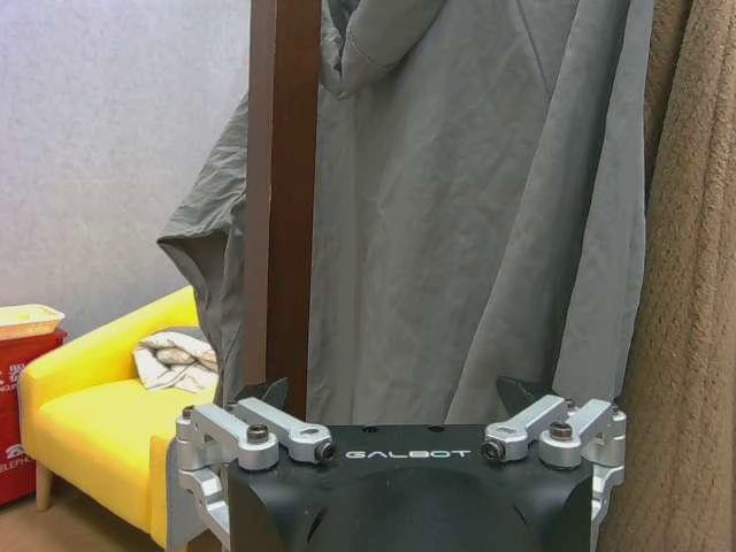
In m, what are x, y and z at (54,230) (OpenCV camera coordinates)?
(-1.186, -0.195, 1.690)

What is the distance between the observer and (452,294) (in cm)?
26.5

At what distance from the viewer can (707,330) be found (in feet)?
0.691

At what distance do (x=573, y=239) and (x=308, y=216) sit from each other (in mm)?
179

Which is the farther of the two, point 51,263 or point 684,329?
point 51,263

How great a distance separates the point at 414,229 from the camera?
278 mm

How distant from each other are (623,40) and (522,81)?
0.161ft

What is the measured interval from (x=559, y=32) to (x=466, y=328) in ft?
0.517

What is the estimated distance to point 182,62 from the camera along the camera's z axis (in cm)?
203.8

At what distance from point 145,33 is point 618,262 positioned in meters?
2.237

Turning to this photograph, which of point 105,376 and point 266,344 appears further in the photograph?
point 105,376

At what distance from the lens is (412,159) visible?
28.0 centimetres

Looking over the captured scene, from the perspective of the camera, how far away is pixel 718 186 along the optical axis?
0.217 meters

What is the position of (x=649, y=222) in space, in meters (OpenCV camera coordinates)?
(0.143, -0.031, 0.230)

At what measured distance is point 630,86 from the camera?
0.620 ft

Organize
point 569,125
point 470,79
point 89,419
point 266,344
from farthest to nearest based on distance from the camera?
point 89,419
point 266,344
point 470,79
point 569,125

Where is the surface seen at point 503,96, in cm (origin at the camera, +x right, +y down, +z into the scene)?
(7.1, -9.9, 24.0)

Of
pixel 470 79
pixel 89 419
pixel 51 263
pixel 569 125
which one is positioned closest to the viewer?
pixel 569 125

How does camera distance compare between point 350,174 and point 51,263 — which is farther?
point 51,263

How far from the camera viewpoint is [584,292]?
0.635 feet

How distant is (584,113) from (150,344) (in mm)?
1744

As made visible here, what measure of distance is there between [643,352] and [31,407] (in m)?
1.730

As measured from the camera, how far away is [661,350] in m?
0.215
